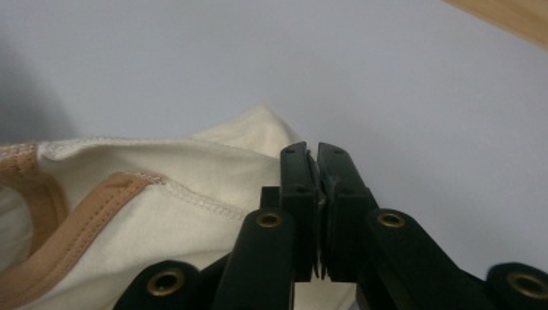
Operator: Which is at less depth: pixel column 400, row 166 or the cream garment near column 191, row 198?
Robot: cream garment near column 191, row 198
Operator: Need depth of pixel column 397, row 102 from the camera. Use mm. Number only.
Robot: 192
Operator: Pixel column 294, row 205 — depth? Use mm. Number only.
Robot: 79
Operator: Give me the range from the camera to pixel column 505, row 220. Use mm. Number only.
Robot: 147
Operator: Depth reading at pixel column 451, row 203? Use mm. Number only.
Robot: 154
